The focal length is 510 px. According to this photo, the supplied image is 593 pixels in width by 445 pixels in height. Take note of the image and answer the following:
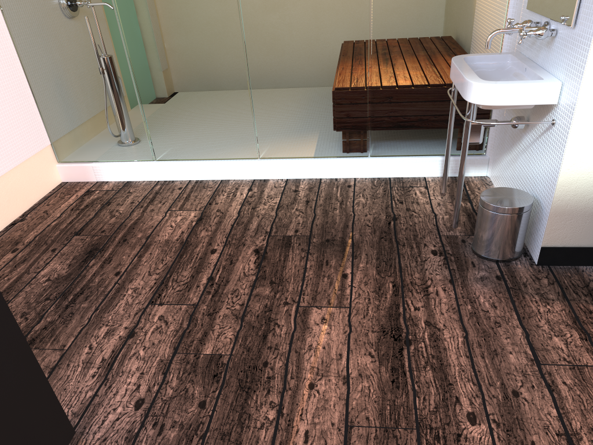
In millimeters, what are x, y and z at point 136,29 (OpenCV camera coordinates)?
(-895, -1196, 2880)

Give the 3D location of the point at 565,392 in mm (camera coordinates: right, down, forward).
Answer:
(857, 476, 1635)

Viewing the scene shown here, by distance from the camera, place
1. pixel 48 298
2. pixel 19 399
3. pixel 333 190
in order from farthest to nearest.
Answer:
pixel 333 190 → pixel 48 298 → pixel 19 399

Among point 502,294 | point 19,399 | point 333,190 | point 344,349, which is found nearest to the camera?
point 19,399

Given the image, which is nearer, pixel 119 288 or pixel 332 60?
pixel 119 288

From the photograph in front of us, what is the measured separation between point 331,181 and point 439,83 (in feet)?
2.74

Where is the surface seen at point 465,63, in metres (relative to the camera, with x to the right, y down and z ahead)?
(0.78, -0.82, 2.35)

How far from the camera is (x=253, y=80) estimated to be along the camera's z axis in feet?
9.73

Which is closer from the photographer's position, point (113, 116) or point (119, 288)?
point (119, 288)

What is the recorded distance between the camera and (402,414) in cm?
161

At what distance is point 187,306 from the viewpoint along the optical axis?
215cm

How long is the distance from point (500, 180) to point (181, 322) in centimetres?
189

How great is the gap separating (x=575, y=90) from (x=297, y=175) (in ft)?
5.61

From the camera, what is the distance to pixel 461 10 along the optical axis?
8.71 ft

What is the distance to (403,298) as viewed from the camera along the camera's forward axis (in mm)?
2105

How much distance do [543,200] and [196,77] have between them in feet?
6.50

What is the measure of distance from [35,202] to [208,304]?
5.54ft

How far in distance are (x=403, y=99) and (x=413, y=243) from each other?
94cm

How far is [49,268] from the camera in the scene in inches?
97.7

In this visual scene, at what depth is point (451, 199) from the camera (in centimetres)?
286

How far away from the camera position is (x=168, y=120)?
10.3 ft

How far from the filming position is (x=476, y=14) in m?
2.66

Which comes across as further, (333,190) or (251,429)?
(333,190)
